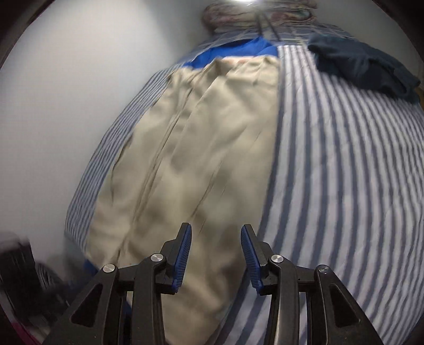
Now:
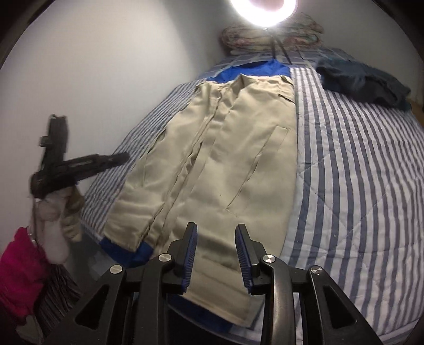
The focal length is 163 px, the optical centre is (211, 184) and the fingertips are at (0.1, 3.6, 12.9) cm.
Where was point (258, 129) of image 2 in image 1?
[228, 131]
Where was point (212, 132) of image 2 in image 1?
[175, 137]
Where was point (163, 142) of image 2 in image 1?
[128, 151]
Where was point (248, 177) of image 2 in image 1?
[207, 193]
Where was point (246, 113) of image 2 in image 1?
[216, 109]
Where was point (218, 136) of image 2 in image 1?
[180, 141]
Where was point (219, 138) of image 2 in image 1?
[180, 145]
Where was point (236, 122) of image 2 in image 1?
[203, 122]
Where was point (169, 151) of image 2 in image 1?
[135, 162]
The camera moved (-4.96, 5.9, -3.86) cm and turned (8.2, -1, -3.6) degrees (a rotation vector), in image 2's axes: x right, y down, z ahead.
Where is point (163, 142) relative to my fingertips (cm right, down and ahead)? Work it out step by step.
Match in image 1: (128, 151)
Lens distortion: too large to triangulate
Depth by eye ≈ 33.6 cm
Right of the camera ≈ -10.6 cm
Down from the camera ≈ -9.1 cm
Offset = (right, down, depth) − fingertips = (-10.6, -9.1, 33.6) − (0.1, 3.6, 12.9) = (-10.7, -12.7, 20.7) cm
Would closing now pinch that exact spot? no
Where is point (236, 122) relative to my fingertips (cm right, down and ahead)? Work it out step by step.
Match in image 1: (203, 122)
Lens distortion: small
With the camera's turn undone = (203, 122) rotated by (-8.2, 1, 3.6) degrees = (209, 147)
Disparity in x = 209 − 236 = -27 px
Pixels from centre = 209 − 211 = -2 px
Depth = (focal length × move right − pixels from centre × move ahead) / disparity = (163 × (-4.96) − (-2) × (-3.86)) / (-27) = (-808.48 − 7.72) / (-27) = -816.2 / (-27) = 30.2 cm
Right of the camera ≈ 4.8 cm
Down from the camera ≈ -12.1 cm
Offset = (right, down, depth) − fingertips = (4.8, -12.1, 30.2) − (0.1, 3.6, 12.9) = (4.7, -15.7, 17.3) cm
Would closing now pinch that exact spot? no
